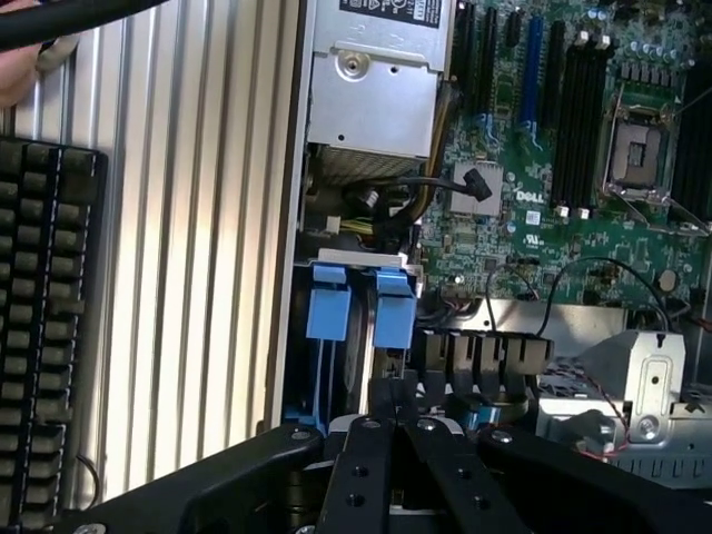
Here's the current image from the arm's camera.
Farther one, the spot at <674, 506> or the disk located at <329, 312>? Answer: It would be the disk located at <329, 312>.
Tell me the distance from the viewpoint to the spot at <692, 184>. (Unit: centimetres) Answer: Estimated at 41.5 centimetres.
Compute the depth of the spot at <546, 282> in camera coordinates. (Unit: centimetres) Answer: About 40.3 centimetres from the camera.
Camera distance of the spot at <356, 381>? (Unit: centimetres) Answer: The spot at <356, 381> sits about 24.9 centimetres away.
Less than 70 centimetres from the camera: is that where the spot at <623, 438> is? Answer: Yep
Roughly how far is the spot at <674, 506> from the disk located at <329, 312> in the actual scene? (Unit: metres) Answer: About 0.171 metres apart.
